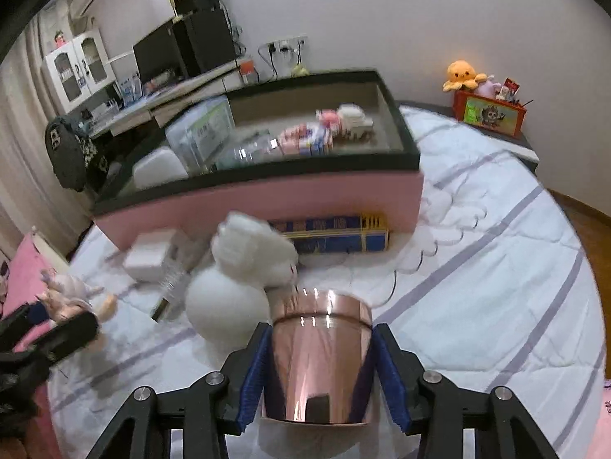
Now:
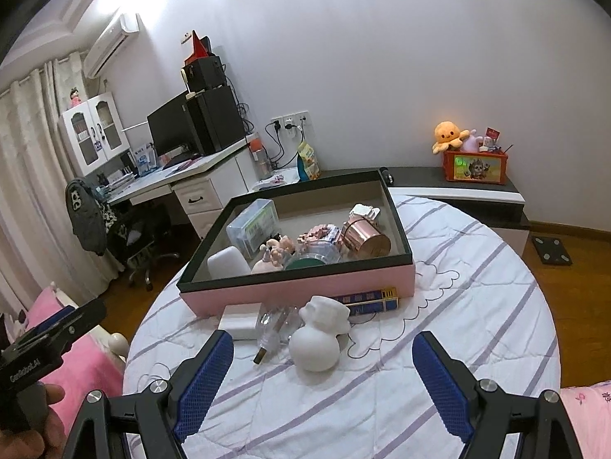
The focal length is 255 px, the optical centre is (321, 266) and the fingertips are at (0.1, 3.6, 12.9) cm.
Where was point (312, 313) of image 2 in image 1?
[219, 244]
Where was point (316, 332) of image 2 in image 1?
[220, 278]
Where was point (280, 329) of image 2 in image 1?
[193, 270]
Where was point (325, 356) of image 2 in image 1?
[235, 320]
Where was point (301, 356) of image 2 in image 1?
[196, 317]
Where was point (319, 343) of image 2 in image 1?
[222, 297]
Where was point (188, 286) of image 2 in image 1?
[104, 205]
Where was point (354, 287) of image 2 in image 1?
[314, 204]
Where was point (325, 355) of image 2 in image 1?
[235, 319]
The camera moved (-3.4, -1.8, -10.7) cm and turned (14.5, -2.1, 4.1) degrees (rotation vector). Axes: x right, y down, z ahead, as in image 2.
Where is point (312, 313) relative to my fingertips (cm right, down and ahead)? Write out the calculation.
Same point in image 1: (219, 244)
Lens distortion: small
Corrected for the turn = (219, 244) rotated by (-14.5, 2.1, -4.1) degrees = (229, 316)
Parallax in x = 229 - 312 = -83 px
Pixels from centre = 229 - 321 = -92 px
Depth = (focal length * move right - pixels from centre * move ahead) / parallax = (255 * (-3.4) - (-92) * (-10.7)) / (-83) = (-867 - 984.4) / (-83) = -1851.4 / (-83) = 22.3 cm
Right of the camera = (x - centre x) * depth / focal length = (312 - 321) * 22.3 / 255 = -0.8 cm
Down from the camera = (y - centre y) * depth / focal length = (313 - 266) * 22.3 / 255 = 4.1 cm
From the fingertips = (right, down, depth) - fingertips = (-0.8, 4.1, 22.3) - (0.1, 3.6, 12.9) = (-0.9, 0.5, 9.4) cm
Is that point where the fingertips would close? no
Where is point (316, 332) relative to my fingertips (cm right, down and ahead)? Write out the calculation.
Same point in image 1: (220, 278)
Lens distortion: small
Corrected for the turn = (220, 278) rotated by (-14.5, 2.1, -4.1) degrees = (230, 352)
Parallax in x = 230 - 316 = -86 px
Pixels from centre = 230 - 321 = -91 px
Depth = (focal length * move right - pixels from centre * move ahead) / parallax = (255 * (-3.4) - (-91) * (-10.7)) / (-86) = (-867 - 973.7) / (-86) = -1840.7 / (-86) = 21.4 cm
Right of the camera ~ -0.4 cm
Down from the camera ~ 5.7 cm
From the fingertips = (right, down, depth) - fingertips = (-0.4, 5.7, 21.4) - (0.1, 3.6, 12.9) = (-0.5, 2.1, 8.5) cm
Is that point where the fingertips would close? no
